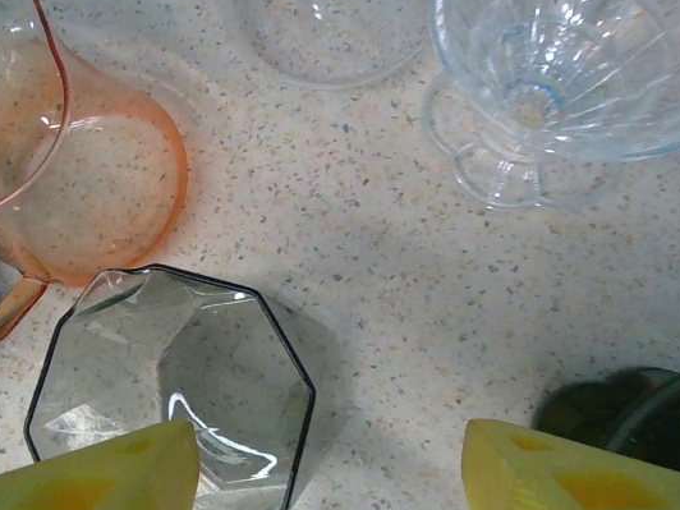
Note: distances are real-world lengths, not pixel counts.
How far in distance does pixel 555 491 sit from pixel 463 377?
16.2cm

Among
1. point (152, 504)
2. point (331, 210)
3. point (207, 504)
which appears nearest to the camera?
point (152, 504)

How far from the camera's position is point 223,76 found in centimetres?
26.0

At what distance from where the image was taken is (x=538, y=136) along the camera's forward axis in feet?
0.518

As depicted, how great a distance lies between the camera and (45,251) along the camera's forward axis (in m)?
0.249

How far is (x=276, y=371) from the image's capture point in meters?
0.135

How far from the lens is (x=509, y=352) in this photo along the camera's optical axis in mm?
223

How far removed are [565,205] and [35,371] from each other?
266 millimetres

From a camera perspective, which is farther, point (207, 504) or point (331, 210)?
point (331, 210)

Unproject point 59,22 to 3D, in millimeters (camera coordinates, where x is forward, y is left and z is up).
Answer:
(274, 158, 131)

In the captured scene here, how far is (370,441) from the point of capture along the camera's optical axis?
0.220 m

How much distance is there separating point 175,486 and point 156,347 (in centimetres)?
6.4

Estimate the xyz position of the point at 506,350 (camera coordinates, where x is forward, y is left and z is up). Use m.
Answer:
(0.224, -0.074, -0.043)

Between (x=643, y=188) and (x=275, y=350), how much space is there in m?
0.192

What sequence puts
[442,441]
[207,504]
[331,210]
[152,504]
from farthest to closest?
[331,210] > [442,441] > [207,504] > [152,504]

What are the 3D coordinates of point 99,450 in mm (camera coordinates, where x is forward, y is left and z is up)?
(76, 38, -31)

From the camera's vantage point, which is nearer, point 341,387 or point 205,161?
point 341,387

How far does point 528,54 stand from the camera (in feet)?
0.788

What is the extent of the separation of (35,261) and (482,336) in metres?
0.201

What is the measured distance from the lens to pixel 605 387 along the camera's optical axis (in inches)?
8.42

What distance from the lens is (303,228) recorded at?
241 mm

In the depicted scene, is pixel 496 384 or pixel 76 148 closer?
pixel 496 384

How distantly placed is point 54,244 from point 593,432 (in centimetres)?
26.5
